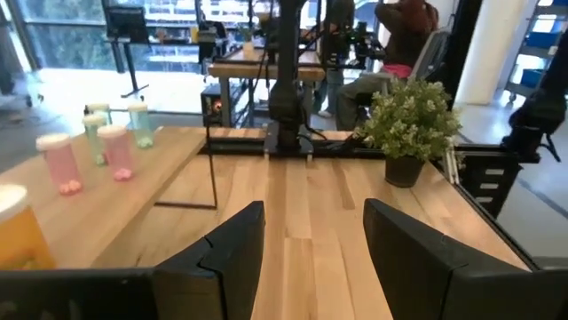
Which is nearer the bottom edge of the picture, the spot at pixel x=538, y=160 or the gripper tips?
The gripper tips

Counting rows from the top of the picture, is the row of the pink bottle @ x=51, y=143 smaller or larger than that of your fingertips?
Smaller

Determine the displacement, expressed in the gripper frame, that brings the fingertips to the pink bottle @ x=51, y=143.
Left 24.0 cm, down 2.2 cm, forward 17.0 cm

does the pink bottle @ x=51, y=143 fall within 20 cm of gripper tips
No

